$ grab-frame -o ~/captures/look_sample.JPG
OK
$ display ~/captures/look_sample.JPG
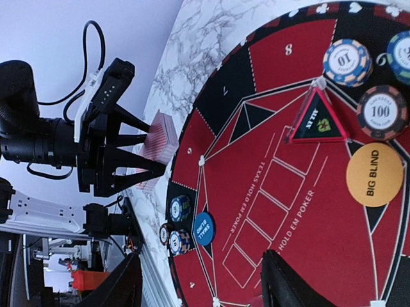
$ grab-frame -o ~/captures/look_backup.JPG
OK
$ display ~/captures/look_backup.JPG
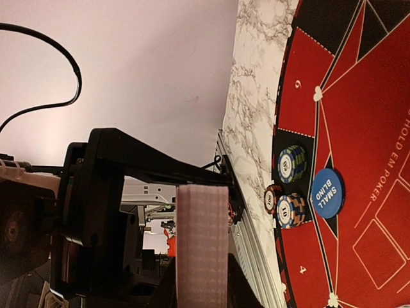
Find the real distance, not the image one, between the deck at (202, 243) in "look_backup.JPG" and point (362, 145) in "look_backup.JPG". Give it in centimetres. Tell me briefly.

Looks like 15.4 cm.

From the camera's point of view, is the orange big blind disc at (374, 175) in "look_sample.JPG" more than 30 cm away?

nope

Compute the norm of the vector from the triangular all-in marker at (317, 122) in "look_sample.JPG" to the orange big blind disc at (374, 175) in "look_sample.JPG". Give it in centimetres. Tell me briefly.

~7.1 cm

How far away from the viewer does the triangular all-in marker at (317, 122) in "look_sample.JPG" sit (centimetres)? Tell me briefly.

Looks like 17.9 cm.

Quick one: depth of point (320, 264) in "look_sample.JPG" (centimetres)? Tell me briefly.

Looks like 15.3 cm.

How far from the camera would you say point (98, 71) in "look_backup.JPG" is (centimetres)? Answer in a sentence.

I'd estimate 57.2 cm.

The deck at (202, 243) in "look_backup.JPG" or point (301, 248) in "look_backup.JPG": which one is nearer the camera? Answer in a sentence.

It looks like the deck at (202, 243) in "look_backup.JPG" is nearer.

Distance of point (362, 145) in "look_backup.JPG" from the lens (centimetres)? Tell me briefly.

Depth: 14.6 cm.

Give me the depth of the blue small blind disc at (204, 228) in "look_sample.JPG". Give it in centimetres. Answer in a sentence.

I'd say 29.7 cm.

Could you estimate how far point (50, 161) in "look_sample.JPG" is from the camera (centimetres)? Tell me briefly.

Roughly 21.5 cm from the viewpoint.

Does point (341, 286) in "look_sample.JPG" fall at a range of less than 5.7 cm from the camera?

nope

